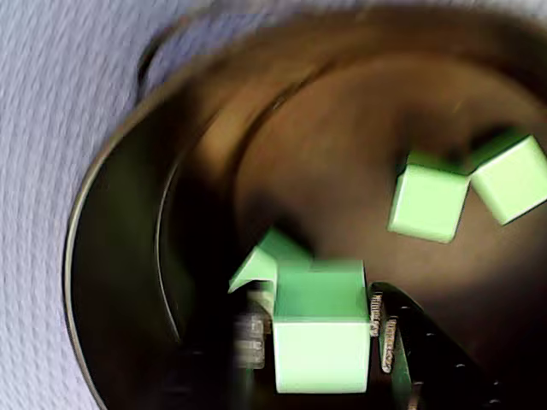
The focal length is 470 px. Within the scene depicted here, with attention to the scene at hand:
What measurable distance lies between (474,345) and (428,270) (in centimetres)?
4.5

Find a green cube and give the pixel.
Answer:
[320, 354]

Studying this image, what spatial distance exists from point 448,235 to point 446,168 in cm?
2.3

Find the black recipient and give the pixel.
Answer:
(120,257)

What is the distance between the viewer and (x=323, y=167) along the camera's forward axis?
6.96 inches

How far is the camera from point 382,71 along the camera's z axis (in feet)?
0.527

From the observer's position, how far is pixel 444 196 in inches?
6.02

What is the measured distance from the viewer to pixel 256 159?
179mm

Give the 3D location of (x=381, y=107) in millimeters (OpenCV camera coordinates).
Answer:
(27, -34, 166)

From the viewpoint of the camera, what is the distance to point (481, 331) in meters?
0.186

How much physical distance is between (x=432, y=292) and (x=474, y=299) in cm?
1.9

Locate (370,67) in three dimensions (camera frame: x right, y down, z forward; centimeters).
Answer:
(2.2, -4.8, 16.0)

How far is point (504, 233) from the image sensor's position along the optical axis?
0.173 m

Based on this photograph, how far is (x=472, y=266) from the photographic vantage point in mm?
180

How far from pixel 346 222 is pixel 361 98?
0.159 ft

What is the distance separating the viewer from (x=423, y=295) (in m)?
0.186
